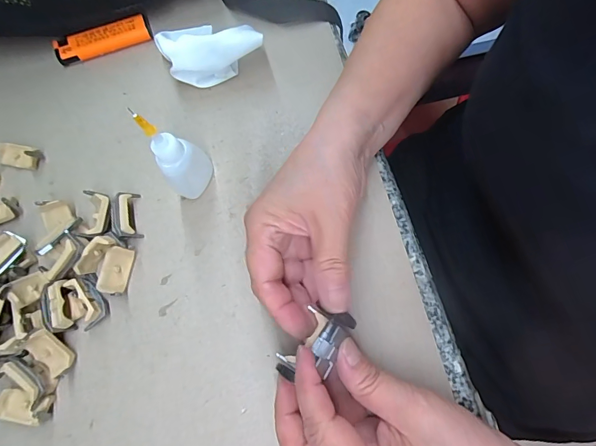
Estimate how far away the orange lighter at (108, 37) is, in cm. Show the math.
Opposite edges: (55, 55), (149, 26)
Actual span: about 8.8 cm
Span in pixels = sqrt((149 - 55)^2 + (55 - 26)^2) = 98 px
Focal length: about 380 px
Depth = focal length * actual span / span in pixels = 380 * 8.8 / 98 = 34.1 cm
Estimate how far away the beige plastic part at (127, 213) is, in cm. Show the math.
Opposite edges: (124, 192), (127, 240)
Actual span: about 3.6 cm
Span in pixels = sqrt((127 - 124)^2 + (240 - 192)^2) = 48 px
Depth = focal length * actual span / span in pixels = 380 * 3.6 / 48 = 28.5 cm
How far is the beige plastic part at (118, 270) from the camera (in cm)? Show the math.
Opposite edges: (122, 246), (108, 295)
Actual span: about 3.6 cm
Span in pixels = sqrt((122 - 108)^2 + (295 - 246)^2) = 51 px
Depth = focal length * actual span / span in pixels = 380 * 3.6 / 51 = 26.8 cm
